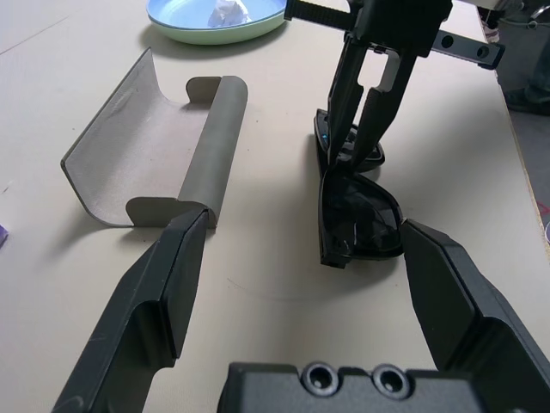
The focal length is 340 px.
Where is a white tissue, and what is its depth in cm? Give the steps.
Pixel: (229, 12)
Endpoints: (211, 13), (247, 13)
Apparent size = 247 - 211 = 36 px
True size ≈ 4.8 cm
Depth = focal length * true size / apparent size = 340 * 4.8 / 36 = 45.3 cm
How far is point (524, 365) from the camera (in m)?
0.069
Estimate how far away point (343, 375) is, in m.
0.058
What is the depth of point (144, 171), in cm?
26.1
